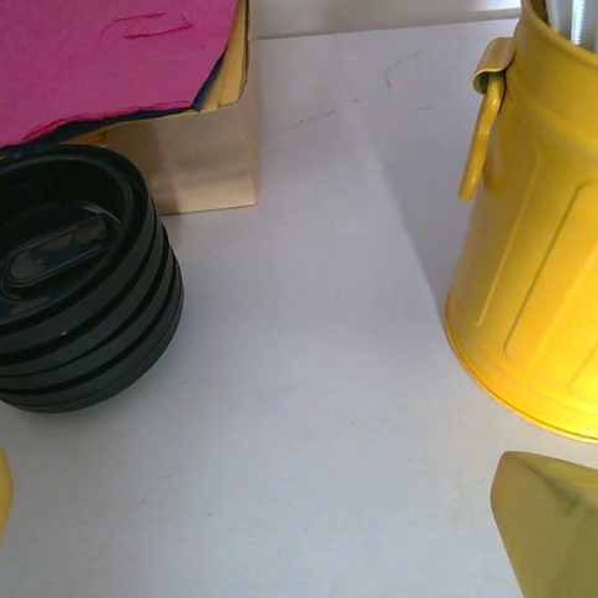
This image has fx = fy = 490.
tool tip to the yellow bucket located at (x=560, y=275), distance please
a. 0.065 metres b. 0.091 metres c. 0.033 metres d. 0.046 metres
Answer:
b
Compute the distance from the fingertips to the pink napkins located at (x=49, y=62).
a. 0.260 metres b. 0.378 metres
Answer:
a
